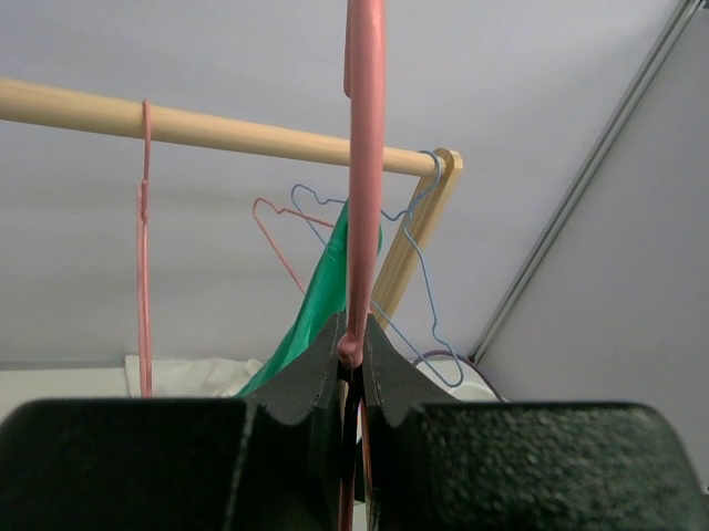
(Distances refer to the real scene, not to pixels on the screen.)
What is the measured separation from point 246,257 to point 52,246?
306 mm

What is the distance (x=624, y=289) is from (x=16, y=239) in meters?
1.119

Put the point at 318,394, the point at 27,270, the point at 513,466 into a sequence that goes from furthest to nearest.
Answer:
the point at 27,270
the point at 318,394
the point at 513,466

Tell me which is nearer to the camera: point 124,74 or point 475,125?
point 124,74

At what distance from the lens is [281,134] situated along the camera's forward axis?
407mm

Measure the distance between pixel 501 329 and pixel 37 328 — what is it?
1.062 meters

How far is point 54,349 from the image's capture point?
778 millimetres

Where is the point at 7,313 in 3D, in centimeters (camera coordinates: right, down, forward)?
(-58.2, 6.8, 71.4)

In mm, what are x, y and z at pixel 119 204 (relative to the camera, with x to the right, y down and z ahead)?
(-375, -108, 680)

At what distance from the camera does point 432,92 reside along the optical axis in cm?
76.3

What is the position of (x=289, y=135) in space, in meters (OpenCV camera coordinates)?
(-0.064, -0.130, 0.410)

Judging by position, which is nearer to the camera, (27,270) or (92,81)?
(92,81)

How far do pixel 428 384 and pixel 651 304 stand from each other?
965 mm

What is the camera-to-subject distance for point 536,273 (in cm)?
111.4

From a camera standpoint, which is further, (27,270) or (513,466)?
(27,270)

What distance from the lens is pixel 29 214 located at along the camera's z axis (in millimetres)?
643

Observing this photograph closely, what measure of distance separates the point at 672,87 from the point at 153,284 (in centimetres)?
106.8

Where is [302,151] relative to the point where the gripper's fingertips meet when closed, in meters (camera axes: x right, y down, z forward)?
(-0.051, -0.134, 0.269)

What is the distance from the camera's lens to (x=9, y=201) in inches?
24.62

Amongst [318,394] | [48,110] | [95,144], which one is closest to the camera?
[318,394]

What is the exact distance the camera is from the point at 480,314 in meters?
1.174

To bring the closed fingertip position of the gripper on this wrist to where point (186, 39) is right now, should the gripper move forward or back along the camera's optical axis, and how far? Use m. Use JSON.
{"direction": "forward", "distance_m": 0.441}

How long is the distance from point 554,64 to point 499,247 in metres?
0.408

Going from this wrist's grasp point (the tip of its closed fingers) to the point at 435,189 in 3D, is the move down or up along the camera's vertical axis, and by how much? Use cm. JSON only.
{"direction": "up", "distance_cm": 12.1}

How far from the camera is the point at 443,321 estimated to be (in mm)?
1133

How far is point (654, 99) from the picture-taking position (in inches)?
34.60

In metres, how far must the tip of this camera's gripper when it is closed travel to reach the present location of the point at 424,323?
0.982
